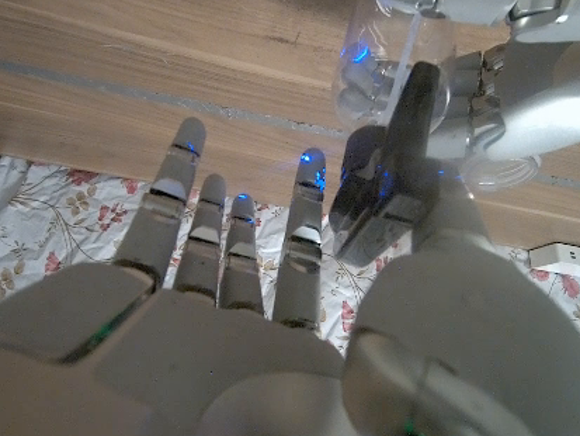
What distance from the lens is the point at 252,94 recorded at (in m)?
0.403

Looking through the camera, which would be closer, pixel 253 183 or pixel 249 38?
pixel 249 38

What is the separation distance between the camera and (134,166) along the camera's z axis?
0.586m

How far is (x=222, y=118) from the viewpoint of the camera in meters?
0.448

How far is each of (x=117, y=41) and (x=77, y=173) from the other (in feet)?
1.241

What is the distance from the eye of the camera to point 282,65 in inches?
14.20

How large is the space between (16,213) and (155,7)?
0.505 metres

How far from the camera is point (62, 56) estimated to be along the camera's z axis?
376 millimetres

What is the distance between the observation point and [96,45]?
357mm

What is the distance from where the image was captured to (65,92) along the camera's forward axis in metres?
0.426

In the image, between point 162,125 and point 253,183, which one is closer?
point 162,125

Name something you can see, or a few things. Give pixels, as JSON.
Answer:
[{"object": "black sprayer", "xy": [384, 170]}]

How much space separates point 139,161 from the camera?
567mm

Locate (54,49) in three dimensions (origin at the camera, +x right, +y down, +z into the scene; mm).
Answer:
(-270, -177, 367)

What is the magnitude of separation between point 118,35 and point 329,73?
23.0 centimetres

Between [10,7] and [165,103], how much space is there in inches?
6.43

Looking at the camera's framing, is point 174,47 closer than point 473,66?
No

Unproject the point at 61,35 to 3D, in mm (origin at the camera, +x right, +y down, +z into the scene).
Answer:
(-249, -182, 350)
